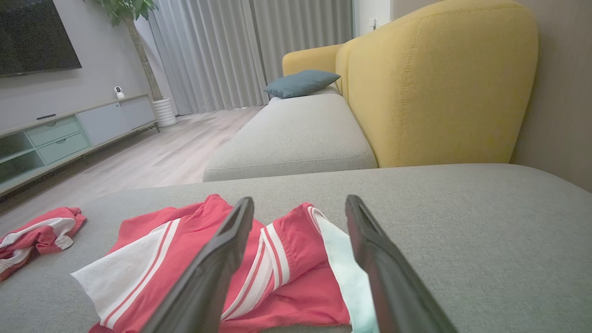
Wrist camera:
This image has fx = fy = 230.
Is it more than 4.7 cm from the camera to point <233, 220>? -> Yes
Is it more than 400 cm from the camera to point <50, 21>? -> No
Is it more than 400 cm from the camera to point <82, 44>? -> No
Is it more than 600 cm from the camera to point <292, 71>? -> No
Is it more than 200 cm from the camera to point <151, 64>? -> Yes
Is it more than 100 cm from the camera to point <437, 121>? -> No
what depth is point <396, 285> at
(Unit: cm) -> 6
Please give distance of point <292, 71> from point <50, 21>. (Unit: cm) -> 239
